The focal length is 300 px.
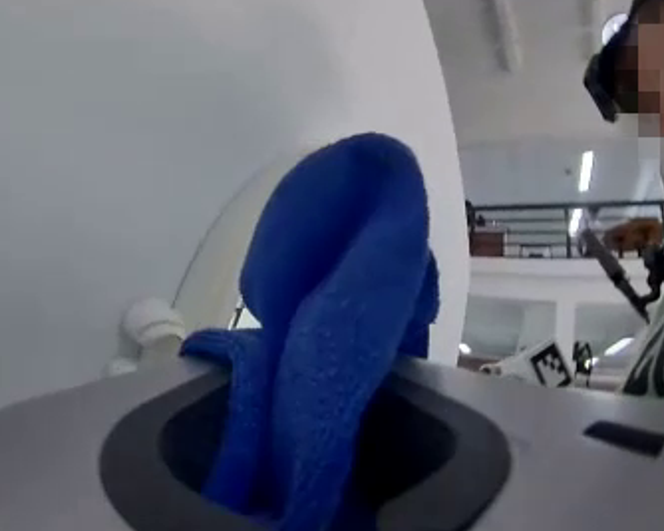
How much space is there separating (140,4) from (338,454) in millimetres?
366

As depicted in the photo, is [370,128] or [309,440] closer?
[309,440]

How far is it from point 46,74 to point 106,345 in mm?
240

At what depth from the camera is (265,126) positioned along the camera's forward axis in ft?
1.132

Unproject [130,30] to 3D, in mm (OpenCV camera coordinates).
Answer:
(-187, -210, 183)

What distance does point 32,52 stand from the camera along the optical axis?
0.125 m

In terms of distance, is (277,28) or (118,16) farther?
(277,28)

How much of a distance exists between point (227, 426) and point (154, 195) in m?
0.236

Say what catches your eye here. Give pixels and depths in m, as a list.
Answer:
- cloth [336,305]: 0.089 m

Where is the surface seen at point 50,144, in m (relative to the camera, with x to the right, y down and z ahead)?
(-0.220, -0.084, 0.161)

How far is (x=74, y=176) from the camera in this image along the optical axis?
0.184 m

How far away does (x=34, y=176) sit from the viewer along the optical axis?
0.518 ft

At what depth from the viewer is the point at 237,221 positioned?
0.325m

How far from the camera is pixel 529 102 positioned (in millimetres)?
4243

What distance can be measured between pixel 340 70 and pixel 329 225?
50.2 cm

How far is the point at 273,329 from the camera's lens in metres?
0.104

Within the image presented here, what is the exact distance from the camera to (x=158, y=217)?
25.5 cm

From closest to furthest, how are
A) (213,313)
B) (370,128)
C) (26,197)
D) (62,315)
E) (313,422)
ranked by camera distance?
(313,422)
(26,197)
(62,315)
(213,313)
(370,128)
